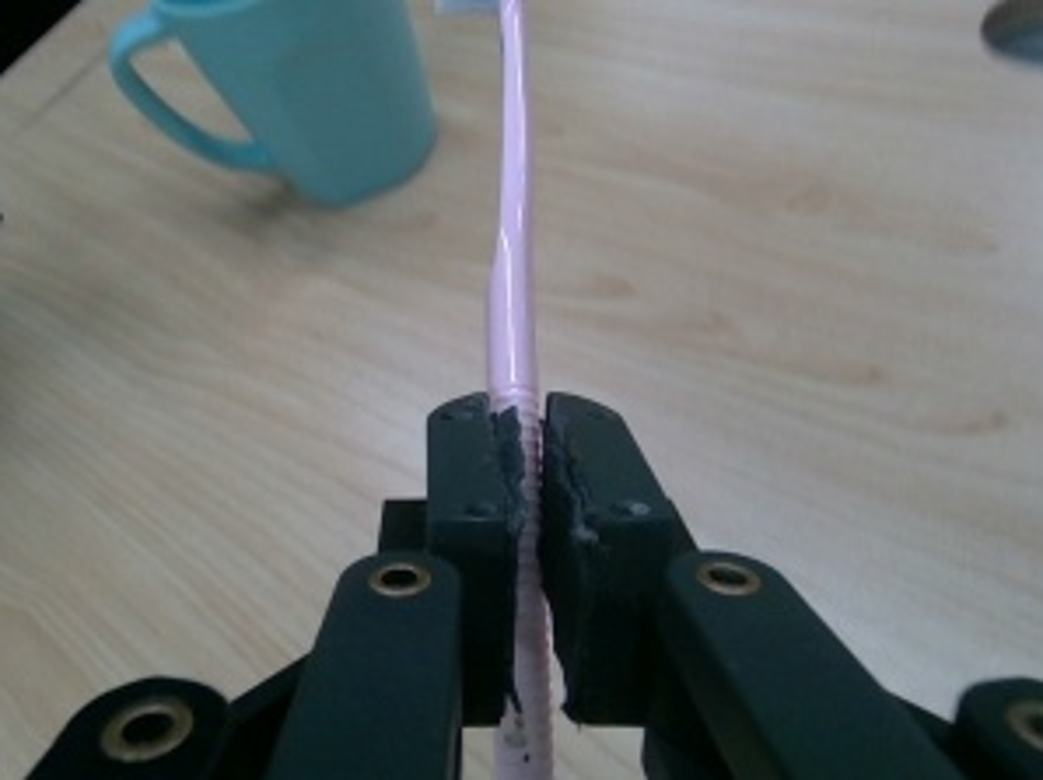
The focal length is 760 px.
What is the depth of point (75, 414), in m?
0.320
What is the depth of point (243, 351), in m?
0.309
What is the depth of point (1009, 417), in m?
0.208
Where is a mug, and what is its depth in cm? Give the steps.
Location: (313, 61)
Endpoints: (134, 103), (428, 103)
Apparent size = 428 - 134 = 294 px
Physical size ≈ 11.7 cm
Depth = focal length × physical size / apparent size = 760 × 11.7 / 294 = 30.2 cm
